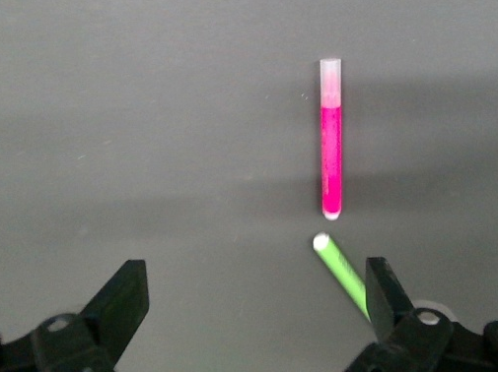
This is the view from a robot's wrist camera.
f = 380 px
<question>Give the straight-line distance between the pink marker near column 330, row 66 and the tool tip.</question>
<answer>The fingertips are 18.0 cm from the pink marker near column 330, row 66.</answer>
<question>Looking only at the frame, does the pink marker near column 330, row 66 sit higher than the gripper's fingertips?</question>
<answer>Yes.</answer>
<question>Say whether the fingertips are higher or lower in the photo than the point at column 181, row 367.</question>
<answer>The fingertips are higher in the photo.</answer>
